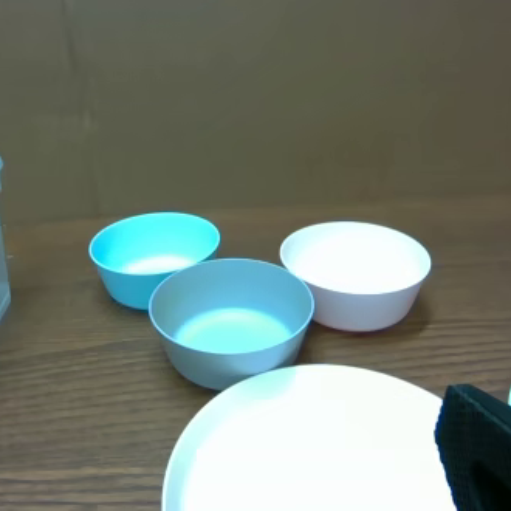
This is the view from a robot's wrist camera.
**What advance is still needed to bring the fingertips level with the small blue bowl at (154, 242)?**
39.2 centimetres

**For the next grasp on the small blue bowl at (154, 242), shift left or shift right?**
Left

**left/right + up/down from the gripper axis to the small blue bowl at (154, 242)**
4.2 centimetres to the left, 15.4 centimetres down

